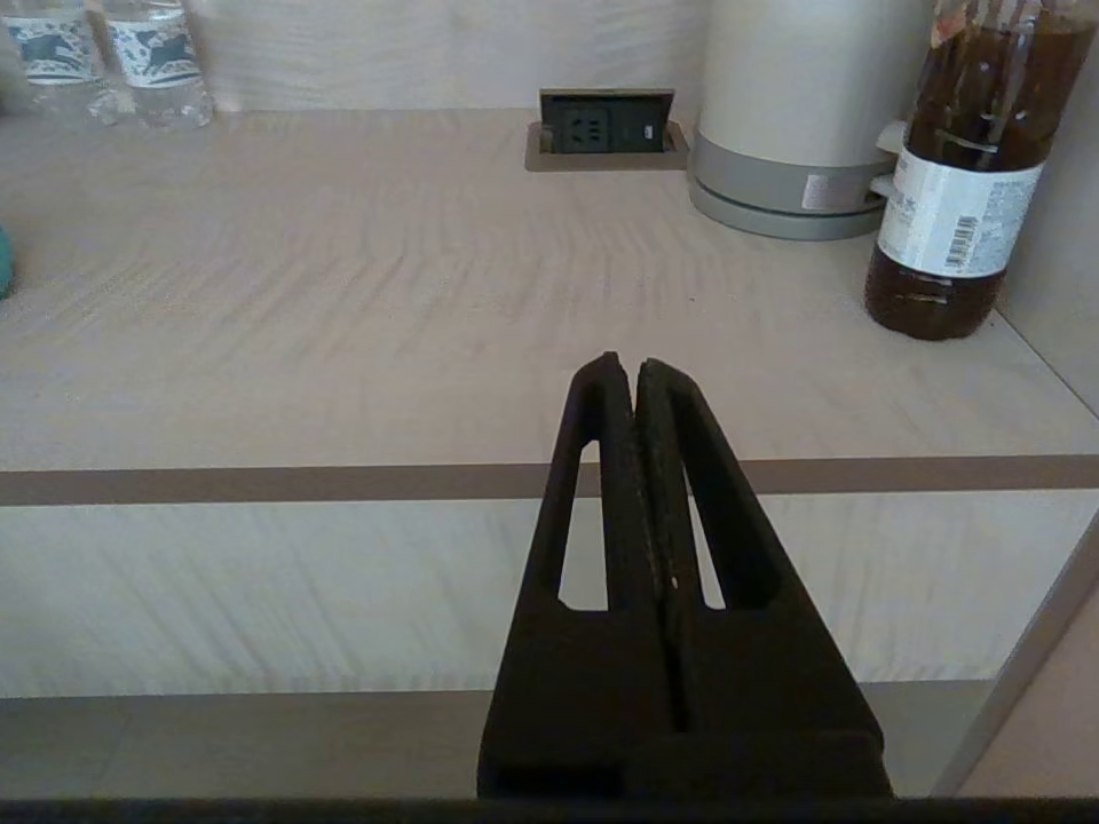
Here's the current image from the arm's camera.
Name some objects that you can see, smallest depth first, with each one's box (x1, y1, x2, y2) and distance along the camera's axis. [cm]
- brown plastic bottle: [865, 0, 1099, 340], 29.7 cm
- black power outlet: [541, 89, 673, 153], 60.4 cm
- clear plastic bottle: [103, 0, 214, 128], 61.5 cm

